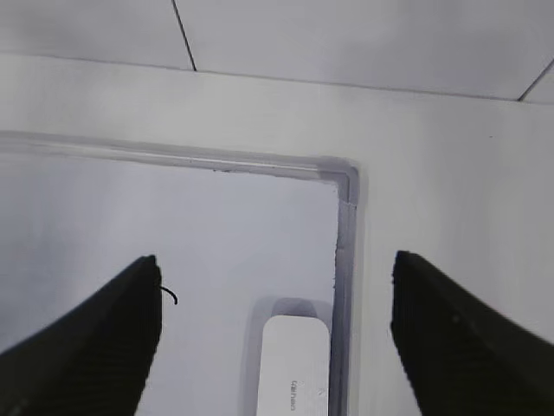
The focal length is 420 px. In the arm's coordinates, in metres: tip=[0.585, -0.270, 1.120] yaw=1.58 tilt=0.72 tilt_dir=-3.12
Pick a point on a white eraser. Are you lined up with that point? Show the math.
White eraser: pixel (293, 387)
Where the gripper would land if lowered vertically: (273, 309)
Gap right in the image: about 0.017 m
Gap up in the image: about -0.069 m
Image right, in the arm's axes = (cos(yaw), sin(yaw)) = (cos(1.58), sin(1.58)) = (-0.009, 1.000)
Image up, in the arm's axes = (-sin(yaw), cos(yaw)) = (-1.000, -0.009)
Move = gap right * image right + gap up * image up = 0.017 * (-0.009, 1.000) + (-0.069) * (-1.000, -0.009) = (0.069, 0.018) m
Goal = tip + move = (0.585, -0.270) + (0.069, 0.018) = (0.654, -0.252) m
Length of the move = sqrt(0.069^2 + 0.018^2) = 0.071 m
Lined up (within 0.02 m)? 0.071 >= 0.02, so no
